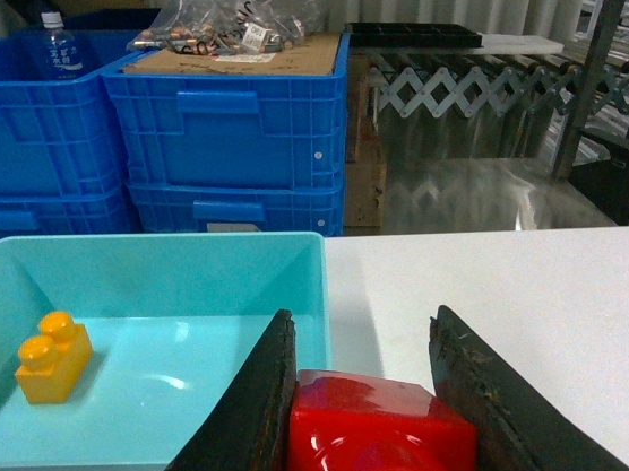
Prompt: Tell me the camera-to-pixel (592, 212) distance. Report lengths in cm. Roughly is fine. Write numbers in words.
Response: one hundred twenty-five centimetres

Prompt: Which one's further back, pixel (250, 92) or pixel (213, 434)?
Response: pixel (250, 92)

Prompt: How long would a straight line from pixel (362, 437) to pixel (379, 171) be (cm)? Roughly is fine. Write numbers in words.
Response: one hundred three centimetres

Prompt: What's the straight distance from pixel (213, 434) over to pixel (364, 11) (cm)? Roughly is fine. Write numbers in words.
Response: two hundred sixteen centimetres

